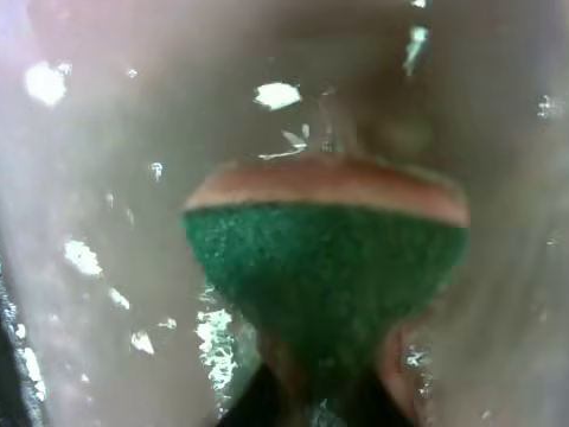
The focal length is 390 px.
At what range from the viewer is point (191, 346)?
11.4cm

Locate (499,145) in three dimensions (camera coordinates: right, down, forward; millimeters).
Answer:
(48, -15, 81)

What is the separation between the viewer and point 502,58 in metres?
0.075

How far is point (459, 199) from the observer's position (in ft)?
0.284

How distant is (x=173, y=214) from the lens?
3.90 inches

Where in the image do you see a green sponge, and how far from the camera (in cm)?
[325,267], 7.3 cm

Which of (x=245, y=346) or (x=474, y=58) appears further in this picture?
(x=245, y=346)

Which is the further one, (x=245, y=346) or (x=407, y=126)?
(x=245, y=346)

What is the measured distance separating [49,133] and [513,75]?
10.6 cm

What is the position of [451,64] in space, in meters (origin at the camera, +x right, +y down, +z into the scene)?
(0.035, -0.031, 0.077)

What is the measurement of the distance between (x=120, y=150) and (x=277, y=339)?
58 millimetres

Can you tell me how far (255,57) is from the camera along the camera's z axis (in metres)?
0.083

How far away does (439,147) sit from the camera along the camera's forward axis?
0.083 metres

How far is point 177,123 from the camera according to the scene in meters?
0.090

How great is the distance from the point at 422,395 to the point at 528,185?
0.217 ft

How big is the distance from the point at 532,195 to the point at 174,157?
0.084 meters

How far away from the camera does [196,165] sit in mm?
94

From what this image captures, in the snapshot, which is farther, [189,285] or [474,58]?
[189,285]
